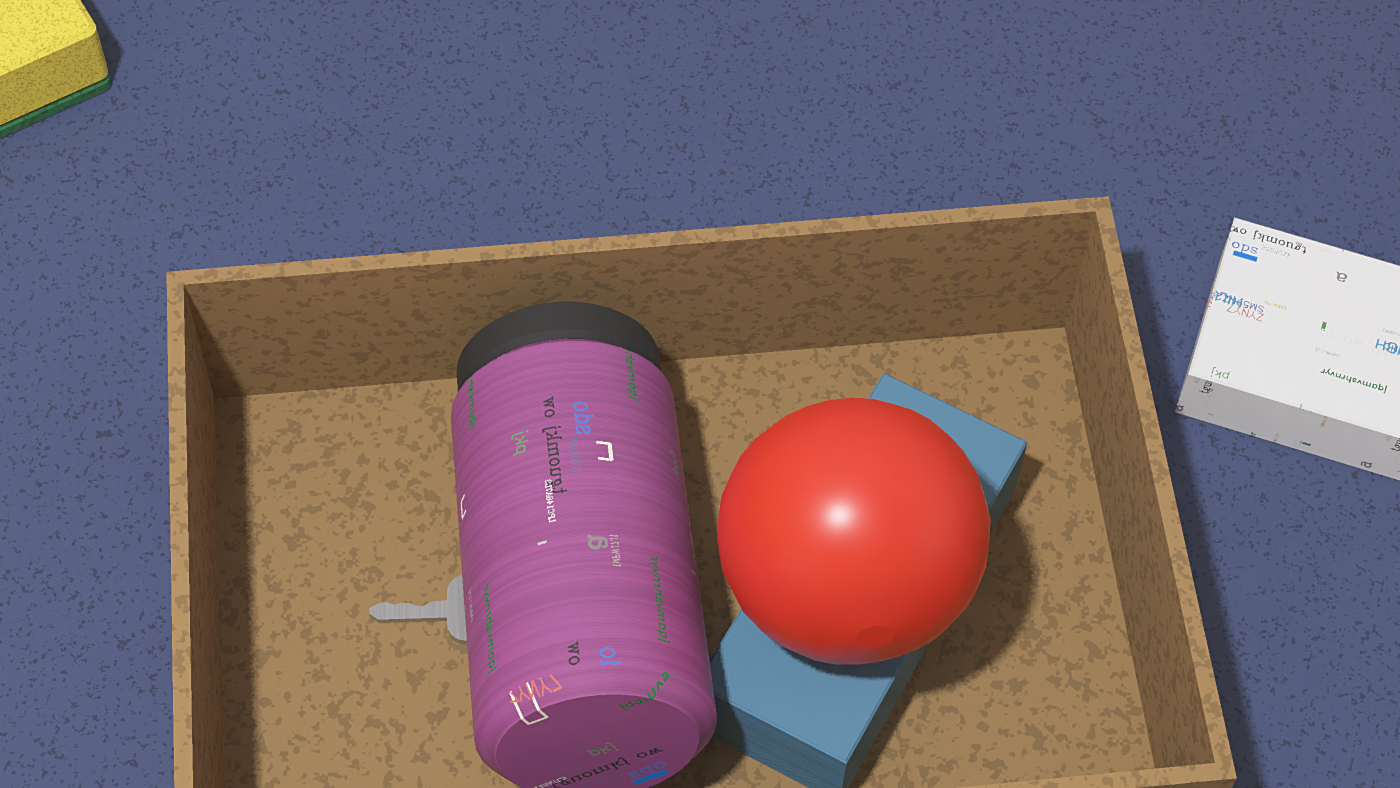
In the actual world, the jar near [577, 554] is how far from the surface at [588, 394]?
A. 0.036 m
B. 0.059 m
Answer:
B. 0.059 m
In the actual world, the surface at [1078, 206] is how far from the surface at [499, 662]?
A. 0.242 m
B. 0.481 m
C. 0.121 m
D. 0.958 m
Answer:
A. 0.242 m
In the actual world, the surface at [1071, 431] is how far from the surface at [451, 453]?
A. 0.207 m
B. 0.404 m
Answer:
A. 0.207 m
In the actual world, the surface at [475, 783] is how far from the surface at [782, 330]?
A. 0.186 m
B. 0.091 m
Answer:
A. 0.186 m
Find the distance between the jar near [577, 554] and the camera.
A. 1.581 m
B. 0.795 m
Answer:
B. 0.795 m
